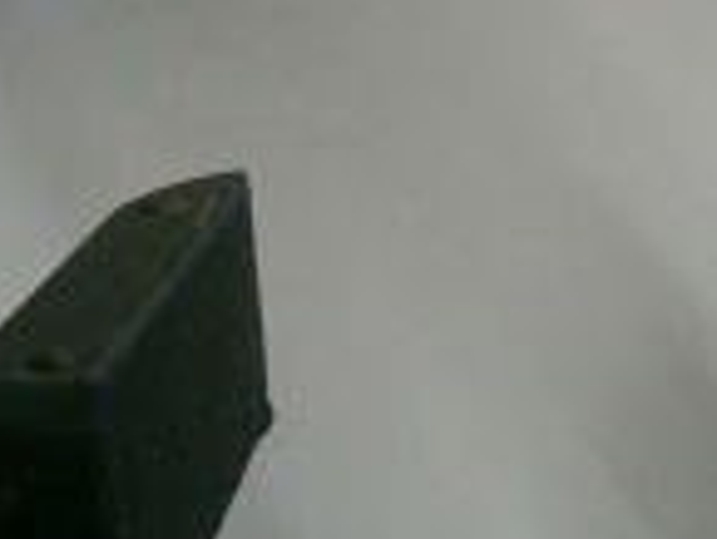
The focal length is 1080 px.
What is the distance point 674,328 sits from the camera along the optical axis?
15.6cm

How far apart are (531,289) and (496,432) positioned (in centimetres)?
2.5

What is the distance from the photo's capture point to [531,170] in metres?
0.181

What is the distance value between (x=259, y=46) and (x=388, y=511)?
0.343ft

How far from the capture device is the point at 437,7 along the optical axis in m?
0.210

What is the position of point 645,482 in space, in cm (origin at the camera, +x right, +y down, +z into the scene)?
(4.0, 3.0, 14.6)

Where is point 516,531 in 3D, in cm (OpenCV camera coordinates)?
(2.2, 3.7, 14.9)

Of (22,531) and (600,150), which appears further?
(600,150)

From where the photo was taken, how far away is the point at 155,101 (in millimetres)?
221

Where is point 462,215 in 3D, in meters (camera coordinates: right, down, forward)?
(0.018, -0.009, 0.181)

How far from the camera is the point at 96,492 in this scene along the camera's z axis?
0.245 feet

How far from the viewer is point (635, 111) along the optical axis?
0.181 metres

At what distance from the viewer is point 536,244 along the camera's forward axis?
0.567 ft

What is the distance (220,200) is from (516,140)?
0.097m

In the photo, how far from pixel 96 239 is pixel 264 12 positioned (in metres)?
0.140

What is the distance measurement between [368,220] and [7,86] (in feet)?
0.312

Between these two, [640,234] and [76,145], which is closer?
[640,234]

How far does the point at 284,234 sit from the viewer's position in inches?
7.55

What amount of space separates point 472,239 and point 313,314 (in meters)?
0.029

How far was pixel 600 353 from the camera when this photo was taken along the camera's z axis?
15.8 centimetres

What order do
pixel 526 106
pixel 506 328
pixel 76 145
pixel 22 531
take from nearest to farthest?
1. pixel 22 531
2. pixel 506 328
3. pixel 526 106
4. pixel 76 145

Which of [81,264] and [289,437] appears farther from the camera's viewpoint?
[289,437]

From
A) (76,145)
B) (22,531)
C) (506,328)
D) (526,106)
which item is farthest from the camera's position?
(76,145)
